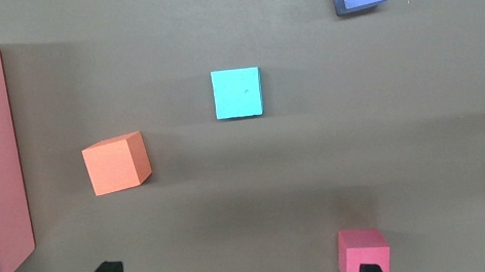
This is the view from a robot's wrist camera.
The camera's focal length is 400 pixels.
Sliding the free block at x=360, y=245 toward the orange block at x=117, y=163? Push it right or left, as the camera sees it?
left

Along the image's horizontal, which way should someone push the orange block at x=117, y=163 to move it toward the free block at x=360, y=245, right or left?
right

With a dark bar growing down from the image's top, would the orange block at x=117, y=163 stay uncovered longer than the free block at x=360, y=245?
no

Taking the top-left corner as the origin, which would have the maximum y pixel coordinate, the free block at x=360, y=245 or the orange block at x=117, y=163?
the free block

